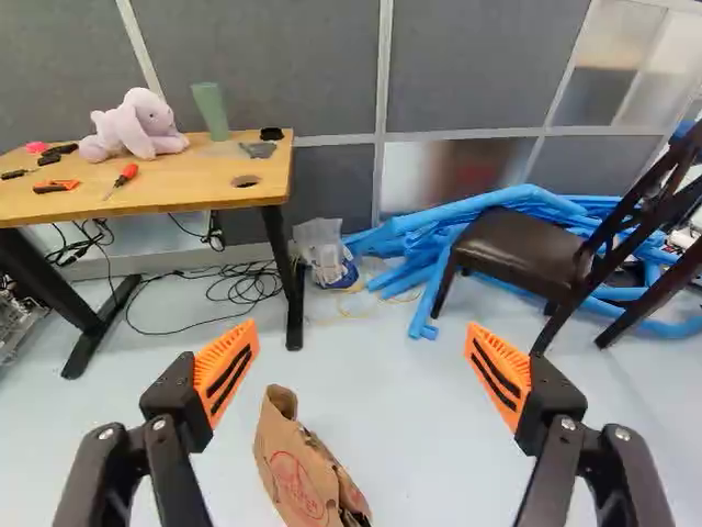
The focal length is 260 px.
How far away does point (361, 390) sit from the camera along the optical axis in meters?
1.000

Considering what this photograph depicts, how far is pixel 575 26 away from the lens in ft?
3.303

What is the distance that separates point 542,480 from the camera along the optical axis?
8.5cm

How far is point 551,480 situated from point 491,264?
928 millimetres

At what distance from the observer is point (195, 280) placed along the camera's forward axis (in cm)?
142.3

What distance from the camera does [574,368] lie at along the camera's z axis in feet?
3.516

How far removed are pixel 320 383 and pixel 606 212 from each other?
1775 millimetres

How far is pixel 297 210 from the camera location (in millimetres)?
1350

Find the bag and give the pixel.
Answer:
(294,475)

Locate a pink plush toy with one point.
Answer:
[137, 125]

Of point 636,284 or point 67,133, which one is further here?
point 636,284

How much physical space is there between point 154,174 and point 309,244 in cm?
65.9

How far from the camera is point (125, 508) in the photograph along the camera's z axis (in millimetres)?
94

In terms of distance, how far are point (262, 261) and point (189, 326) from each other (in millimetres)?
503

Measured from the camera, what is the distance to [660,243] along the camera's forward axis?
1.230m

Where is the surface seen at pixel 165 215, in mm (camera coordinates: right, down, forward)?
(-948, -289, 1260)

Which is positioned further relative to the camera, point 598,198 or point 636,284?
point 598,198

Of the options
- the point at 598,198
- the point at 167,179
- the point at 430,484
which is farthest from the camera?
the point at 598,198

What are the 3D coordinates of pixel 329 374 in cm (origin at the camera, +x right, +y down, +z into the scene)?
(-12.4, 39.7, 104.4)
